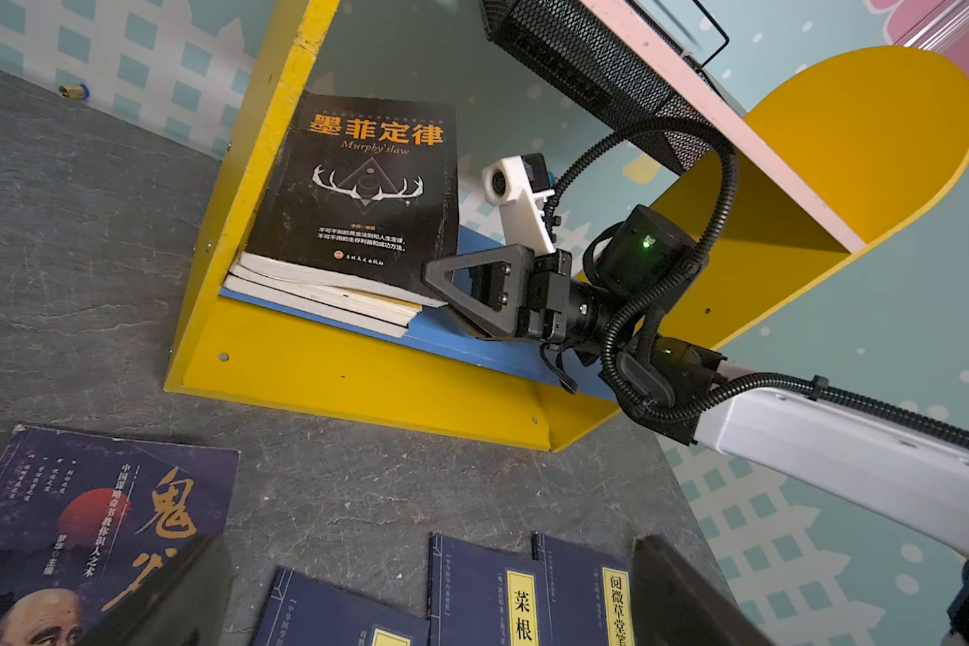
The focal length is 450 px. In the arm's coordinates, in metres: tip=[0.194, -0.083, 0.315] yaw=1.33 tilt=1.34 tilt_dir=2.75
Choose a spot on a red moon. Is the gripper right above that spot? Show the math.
Red moon: pixel (88, 514)
Going straight down, the gripper lands: below the picture
Gap right in the picture ≈ -0.078 m
Gap up in the picture ≈ 0.101 m
Picture right, in the arm's axes = (cos(yaw), sin(yaw)) = (cos(1.33), sin(1.33)) = (0.238, 0.971)
Picture up, in the arm's axes = (-sin(yaw), cos(yaw)) = (-0.971, 0.238)
Move = gap right × picture right + gap up × picture up = -0.078 × (0.238, 0.971) + 0.101 × (-0.971, 0.238) = (-0.117, -0.052) m
Target = tip + move = (0.194, -0.083) + (-0.117, -0.052) = (0.077, -0.135) m
Length of the move = √((-0.117)² + (-0.052)²) = 0.128 m
Lined up (within 0.02 m)? 0.128 ≥ 0.02, so no
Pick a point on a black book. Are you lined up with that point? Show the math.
Black book: pixel (359, 195)
Going straight down, the gripper lands: below the picture
Gap right in the picture ≈ -0.001 m
Gap up in the picture ≈ 0.265 m
Picture right, in the arm's axes = (cos(yaw), sin(yaw)) = (cos(1.33), sin(1.33)) = (0.238, 0.971)
Picture up, in the arm's axes = (-sin(yaw), cos(yaw)) = (-0.971, 0.238)
Move = gap right × picture right + gap up × picture up = -0.001 × (0.238, 0.971) + 0.265 × (-0.971, 0.238) = (-0.258, 0.062) m
Target = tip + move = (0.194, -0.083) + (-0.258, 0.062) = (-0.064, -0.021) m
Length of the move = √((-0.258)² + 0.062²) = 0.265 m
Lined up (within 0.02 m)? 0.265 ≥ 0.02, so no
